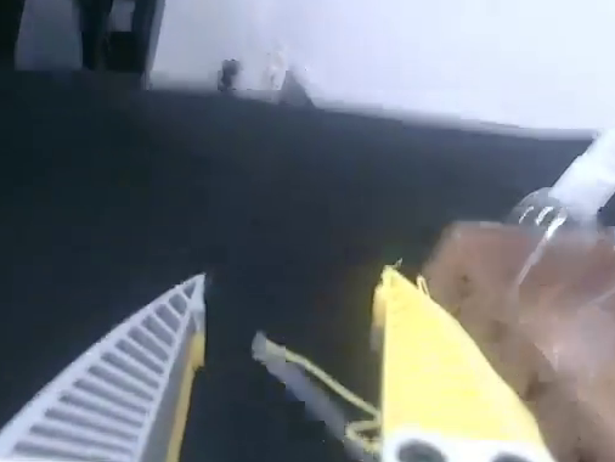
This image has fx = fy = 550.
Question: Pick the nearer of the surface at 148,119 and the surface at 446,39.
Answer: surface at 148,119

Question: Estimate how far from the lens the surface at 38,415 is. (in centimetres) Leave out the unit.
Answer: 8.3

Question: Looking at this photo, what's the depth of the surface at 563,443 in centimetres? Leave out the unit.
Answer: 26.4

